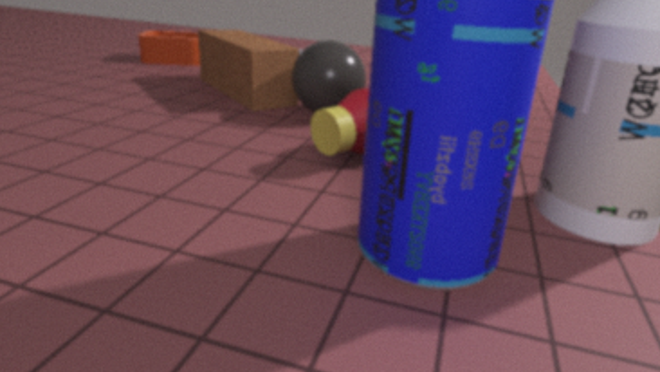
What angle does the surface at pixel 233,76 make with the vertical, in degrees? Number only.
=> 0
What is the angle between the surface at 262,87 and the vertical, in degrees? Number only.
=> 0
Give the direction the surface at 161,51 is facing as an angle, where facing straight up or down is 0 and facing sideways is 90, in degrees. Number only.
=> 90
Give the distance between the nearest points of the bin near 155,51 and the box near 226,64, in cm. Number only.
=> 7.4
